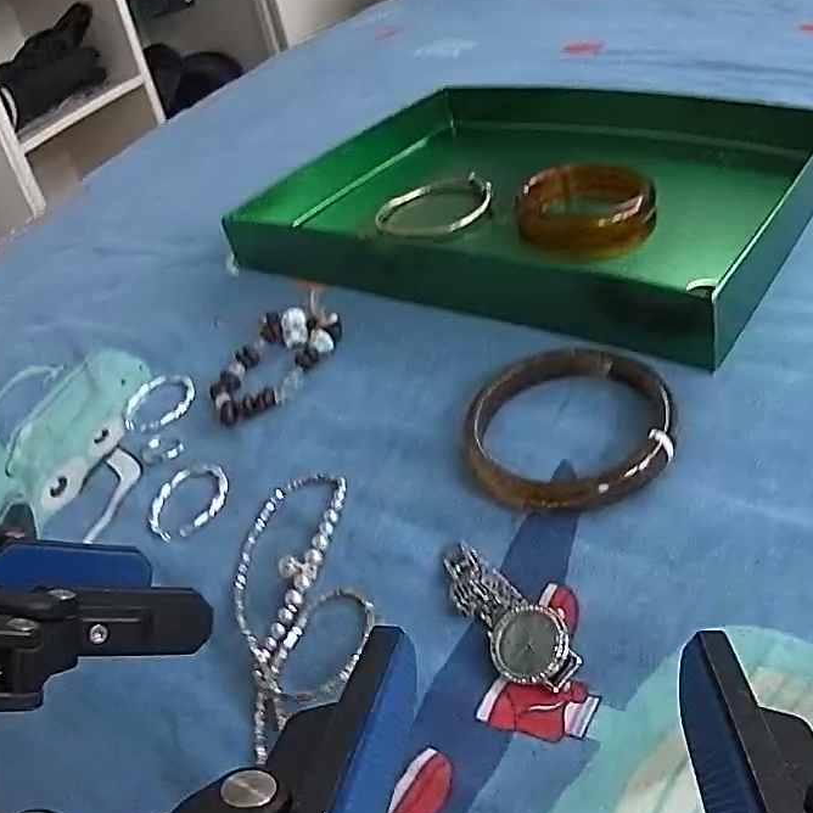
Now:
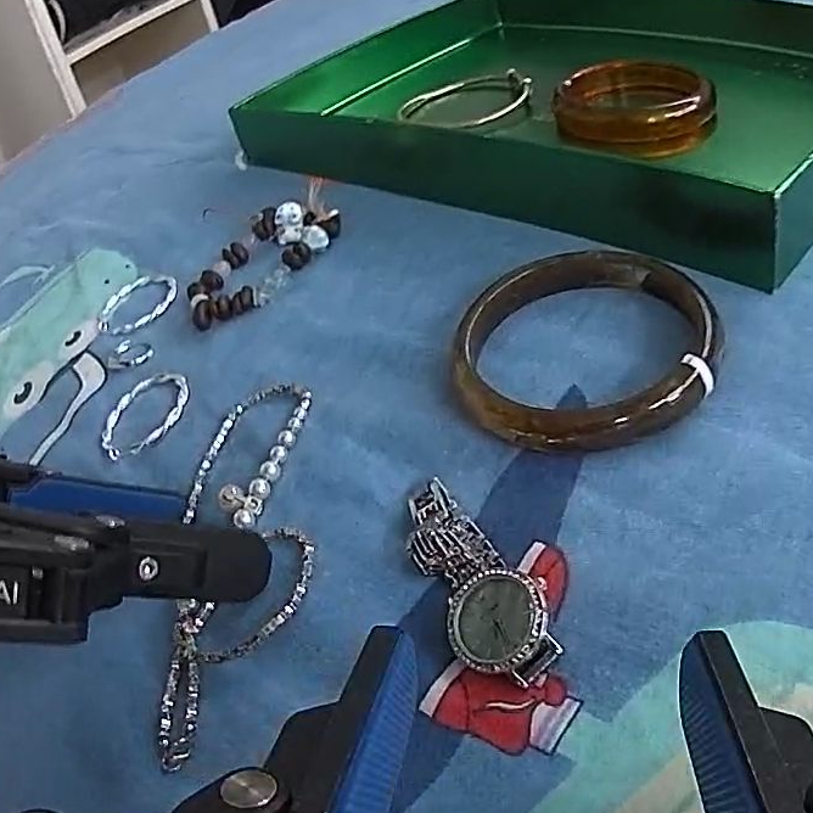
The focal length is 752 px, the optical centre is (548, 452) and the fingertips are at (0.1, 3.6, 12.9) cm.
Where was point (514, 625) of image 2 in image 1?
[542, 647]
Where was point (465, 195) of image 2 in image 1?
[447, 297]
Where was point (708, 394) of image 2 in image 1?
[671, 460]
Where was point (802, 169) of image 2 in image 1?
[734, 268]
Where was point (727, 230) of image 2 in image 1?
[674, 321]
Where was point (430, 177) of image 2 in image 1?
[413, 281]
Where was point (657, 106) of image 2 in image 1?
[605, 208]
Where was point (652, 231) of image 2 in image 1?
[612, 325]
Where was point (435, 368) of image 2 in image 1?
[448, 453]
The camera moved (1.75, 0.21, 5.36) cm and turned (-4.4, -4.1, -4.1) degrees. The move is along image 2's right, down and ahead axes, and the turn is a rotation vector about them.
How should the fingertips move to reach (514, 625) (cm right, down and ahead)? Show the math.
Match in image 1: (542, 647)
Lens distortion: small
Without the rotation = (542, 647) rotated by (4.4, 4.1, 4.1) degrees = (584, 588)
Shift in x = 584 - 514 = 70 px
Pixels from centre = 584 - 548 = 36 px
Depth = (focal length * move right - pixels from centre * move ahead) / shift = (752 * 1.75 - 36 * 5.36) / 70 = (1316 - 192.96) / 70 = 1123.04 / 70 = 16.0 cm
Right of the camera = (x - centre x) * depth / focal length = (514 - 548) * 16.0 / 752 = -0.7 cm
Down from the camera = (y - centre y) * depth / focal length = (625 - 452) * 16.0 / 752 = 3.7 cm
Offset = (right, down, depth) - fingertips = (-0.7, 3.7, 16.0) - (0.1, 3.6, 12.9) = (-0.8, 0.1, 3.1) cm
Between the fingers? no
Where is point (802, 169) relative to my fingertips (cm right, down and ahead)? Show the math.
Match in image 1: (734, 268)
Lens distortion: too large to triangulate
Estimated depth ~ 20.3 cm
Right of the camera ~ 7.5 cm
Down from the camera ~ -8.4 cm
Offset = (right, down, depth) - fingertips = (7.5, -8.4, 20.3) - (0.1, 3.6, 12.9) = (7.4, -12.0, 7.4) cm
Between the fingers? no
